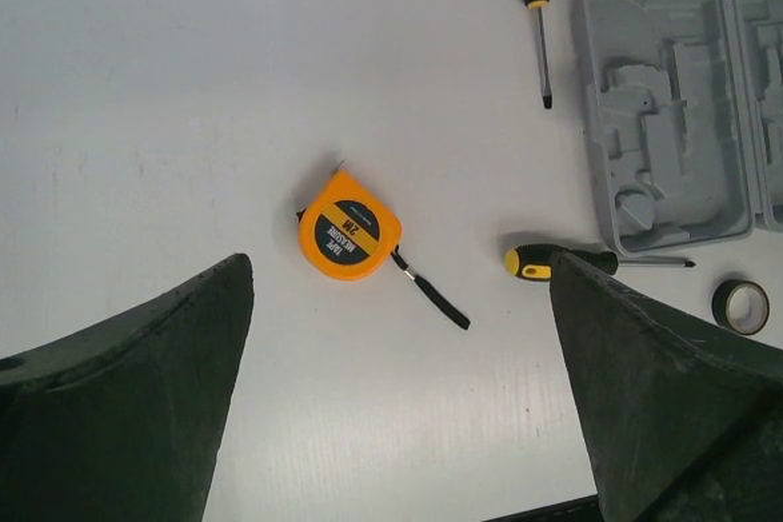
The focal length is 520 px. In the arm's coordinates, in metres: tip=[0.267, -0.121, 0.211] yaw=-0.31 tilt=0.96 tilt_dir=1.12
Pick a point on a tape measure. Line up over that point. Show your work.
Tape measure: at (348, 231)
Where the gripper would land: (345, 252)
Error right in the picture ≈ 0.002 m
Error up in the picture ≈ 0.013 m
Picture right, in the arm's axes = (cos(yaw), sin(yaw)) = (cos(-0.31), sin(-0.31)) = (0.952, -0.305)
Picture up, in the arm's axes = (-sin(yaw), cos(yaw)) = (0.305, 0.952)
Move = error right × picture right + error up × picture up = 0.002 × (0.952, -0.305) + 0.013 × (0.305, 0.952) = (0.006, 0.012) m
Target = tip + move = (0.267, -0.121) + (0.006, 0.012) = (0.273, -0.109) m
Distance to move = √(0.006² + 0.012²) = 0.013 m
Lined up already (within 0.02 m)? 0.013 < 0.02, so yes
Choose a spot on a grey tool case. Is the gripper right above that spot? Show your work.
Grey tool case: at (707, 80)
Where the gripper would land: (345, 252)
Error right in the picture ≈ 0.280 m
Error up in the picture ≈ 0.130 m
Picture right, in the arm's axes = (cos(yaw), sin(yaw)) = (cos(-0.31), sin(-0.31)) = (0.952, -0.305)
Picture up, in the arm's axes = (-sin(yaw), cos(yaw)) = (0.305, 0.952)
Move = error right × picture right + error up × picture up = 0.280 × (0.952, -0.305) + 0.130 × (0.305, 0.952) = (0.306, 0.038) m
Target = tip + move = (0.267, -0.121) + (0.306, 0.038) = (0.573, -0.083) m
Distance to move = √(0.306² + 0.038²) = 0.308 m
Lined up (within 0.02 m)? 0.308 ≥ 0.02, so no
